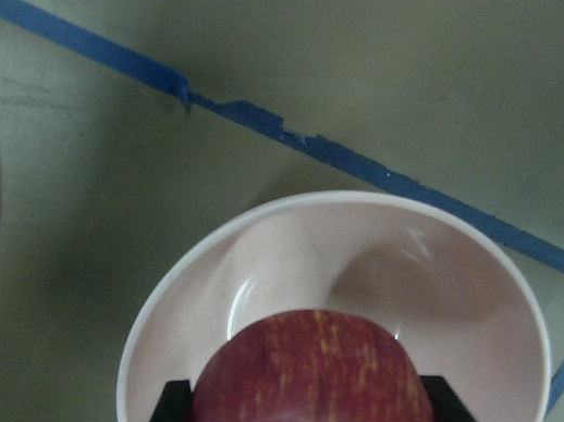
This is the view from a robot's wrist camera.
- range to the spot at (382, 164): 8.9 inches
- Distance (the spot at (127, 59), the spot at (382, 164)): 4.6 inches
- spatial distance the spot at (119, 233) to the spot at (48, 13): 3.7 inches
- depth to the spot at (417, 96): 8.7 inches
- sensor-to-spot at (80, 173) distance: 8.4 inches
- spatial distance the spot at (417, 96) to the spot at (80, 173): 5.9 inches
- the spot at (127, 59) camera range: 8.1 inches
